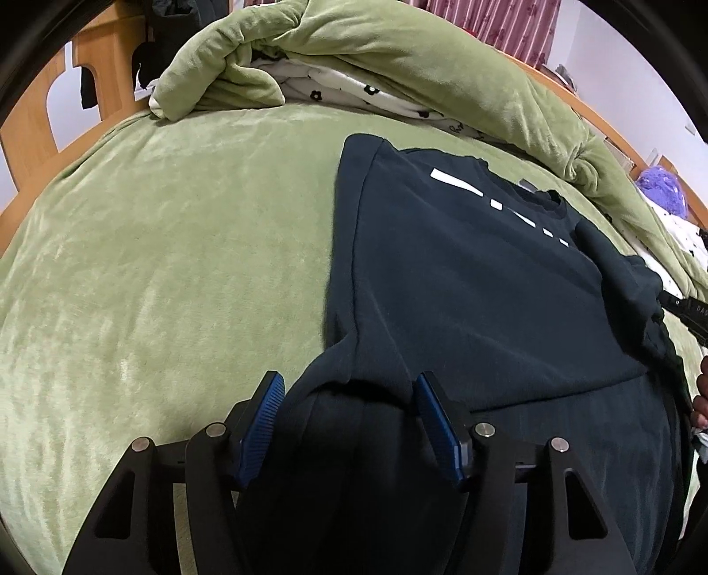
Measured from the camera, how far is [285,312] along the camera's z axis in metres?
0.156

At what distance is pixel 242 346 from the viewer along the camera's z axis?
0.462ft

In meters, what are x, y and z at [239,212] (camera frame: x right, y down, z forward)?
(-0.091, -0.079, 0.202)

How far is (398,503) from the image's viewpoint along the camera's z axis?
87 mm

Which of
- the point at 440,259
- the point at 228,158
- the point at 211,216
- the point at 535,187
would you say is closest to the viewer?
the point at 440,259

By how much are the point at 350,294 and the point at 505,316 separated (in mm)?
104

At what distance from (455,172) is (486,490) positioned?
322 millimetres

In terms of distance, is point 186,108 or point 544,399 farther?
point 186,108

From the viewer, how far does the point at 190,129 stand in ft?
1.029

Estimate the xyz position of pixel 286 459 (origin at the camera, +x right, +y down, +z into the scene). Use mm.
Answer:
(-26, 62, 98)

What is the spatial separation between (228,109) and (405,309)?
517mm

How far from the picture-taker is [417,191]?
217mm

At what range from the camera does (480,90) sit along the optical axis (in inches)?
11.99

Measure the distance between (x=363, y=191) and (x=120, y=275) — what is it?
8.12 inches

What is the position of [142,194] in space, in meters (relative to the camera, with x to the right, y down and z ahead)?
(-0.222, -0.121, 0.210)

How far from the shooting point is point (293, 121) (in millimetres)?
335

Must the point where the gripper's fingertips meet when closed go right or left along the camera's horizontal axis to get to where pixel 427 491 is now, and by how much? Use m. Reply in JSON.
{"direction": "right", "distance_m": 0.032}

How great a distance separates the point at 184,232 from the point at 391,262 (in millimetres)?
162

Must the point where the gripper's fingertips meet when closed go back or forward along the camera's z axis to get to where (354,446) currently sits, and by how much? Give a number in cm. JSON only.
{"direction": "back", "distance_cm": 2.9}

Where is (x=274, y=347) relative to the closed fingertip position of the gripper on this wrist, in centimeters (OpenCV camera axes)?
(-4.0, -1.3, 1.3)

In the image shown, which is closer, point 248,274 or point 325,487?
point 325,487

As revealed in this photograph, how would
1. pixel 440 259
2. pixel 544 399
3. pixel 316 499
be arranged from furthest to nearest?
pixel 440 259, pixel 544 399, pixel 316 499

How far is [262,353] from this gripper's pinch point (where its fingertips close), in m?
0.049

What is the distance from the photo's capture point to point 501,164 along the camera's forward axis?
0.354 metres

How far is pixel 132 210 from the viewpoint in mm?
195

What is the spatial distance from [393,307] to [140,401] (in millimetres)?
152
